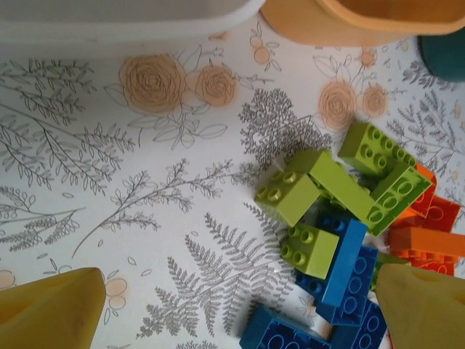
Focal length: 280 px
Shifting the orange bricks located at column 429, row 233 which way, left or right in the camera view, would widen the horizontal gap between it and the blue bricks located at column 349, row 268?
right

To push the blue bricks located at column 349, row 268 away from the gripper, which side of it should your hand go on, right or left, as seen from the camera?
left

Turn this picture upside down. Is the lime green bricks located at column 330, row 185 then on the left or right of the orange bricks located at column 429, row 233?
right

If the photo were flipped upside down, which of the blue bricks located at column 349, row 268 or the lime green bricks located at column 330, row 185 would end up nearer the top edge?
the blue bricks

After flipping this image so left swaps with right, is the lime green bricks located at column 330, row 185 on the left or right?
left

